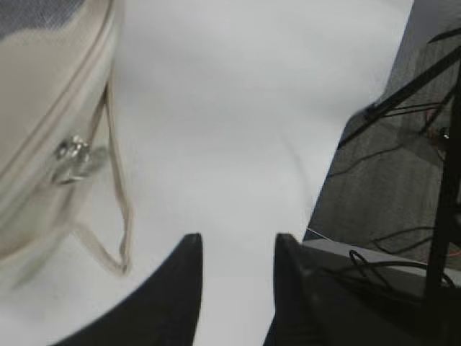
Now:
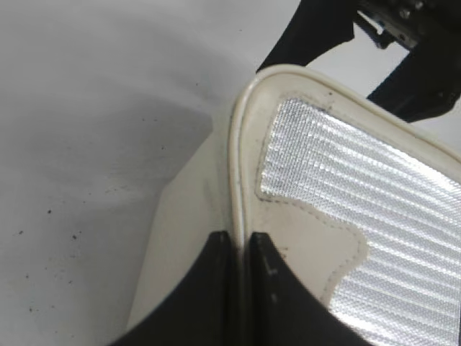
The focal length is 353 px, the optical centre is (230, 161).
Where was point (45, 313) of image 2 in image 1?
out of view
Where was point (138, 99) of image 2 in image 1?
out of view
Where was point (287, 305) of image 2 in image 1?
on the gripper
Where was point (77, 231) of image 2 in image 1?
out of view
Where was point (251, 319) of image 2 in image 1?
on the gripper
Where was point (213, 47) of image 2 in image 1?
out of view
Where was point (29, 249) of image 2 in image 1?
out of view
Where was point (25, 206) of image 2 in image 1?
out of view
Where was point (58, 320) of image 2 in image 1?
out of view
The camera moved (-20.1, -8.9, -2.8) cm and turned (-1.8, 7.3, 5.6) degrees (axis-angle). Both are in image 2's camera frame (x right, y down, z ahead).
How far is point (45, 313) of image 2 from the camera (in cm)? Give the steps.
In image 1: out of view, so can't triangulate
Estimated depth ≈ 23.3 cm
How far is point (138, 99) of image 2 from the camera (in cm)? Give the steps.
In image 1: out of view, so can't triangulate
Estimated depth ≈ 29.5 cm
